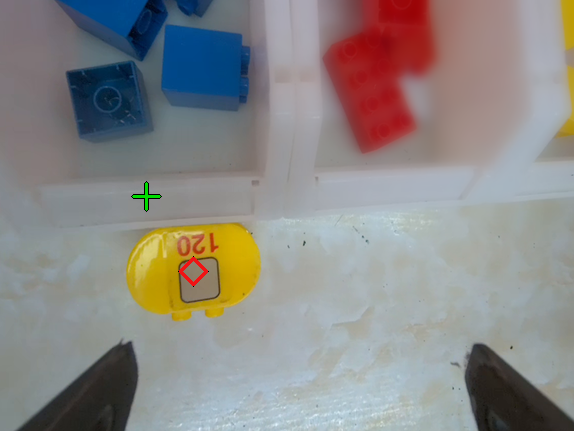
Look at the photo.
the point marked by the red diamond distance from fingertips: 3.5 inches.
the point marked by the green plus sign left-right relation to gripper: Left.
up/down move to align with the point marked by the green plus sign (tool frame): 0.2 inches up.
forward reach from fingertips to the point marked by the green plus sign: 2.9 inches.
